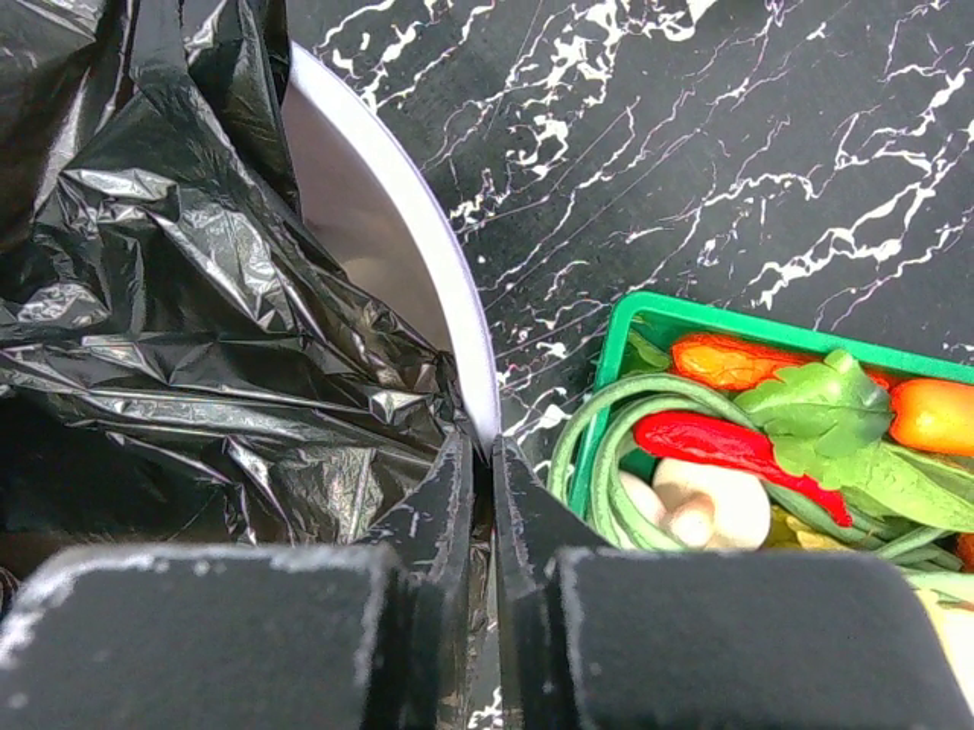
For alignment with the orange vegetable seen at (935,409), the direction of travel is right.
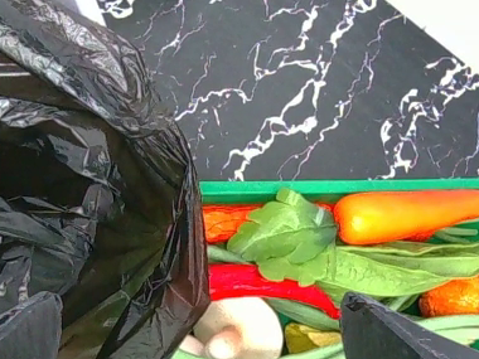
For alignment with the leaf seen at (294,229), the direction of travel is right.
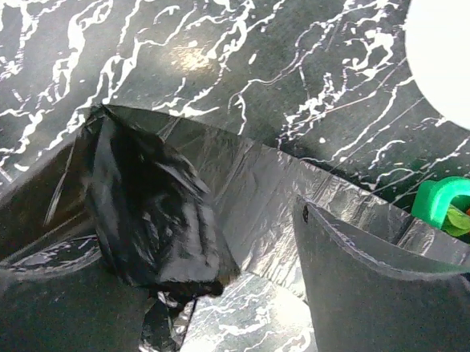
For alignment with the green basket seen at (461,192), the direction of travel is right.
